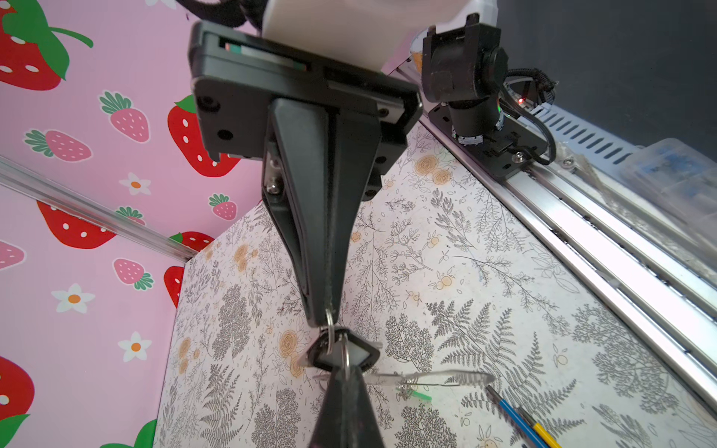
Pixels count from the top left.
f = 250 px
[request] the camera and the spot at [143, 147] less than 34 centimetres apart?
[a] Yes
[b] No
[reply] [b]
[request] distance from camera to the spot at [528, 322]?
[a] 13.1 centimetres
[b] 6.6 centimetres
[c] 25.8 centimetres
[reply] [c]
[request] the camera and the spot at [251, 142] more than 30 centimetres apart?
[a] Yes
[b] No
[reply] [b]
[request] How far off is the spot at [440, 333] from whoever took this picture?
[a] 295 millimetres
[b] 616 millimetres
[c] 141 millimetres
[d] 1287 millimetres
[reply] [a]
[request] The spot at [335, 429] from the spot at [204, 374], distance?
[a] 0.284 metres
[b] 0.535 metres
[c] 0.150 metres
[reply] [b]
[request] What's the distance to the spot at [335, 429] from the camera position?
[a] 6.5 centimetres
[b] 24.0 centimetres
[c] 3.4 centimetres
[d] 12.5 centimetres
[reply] [a]
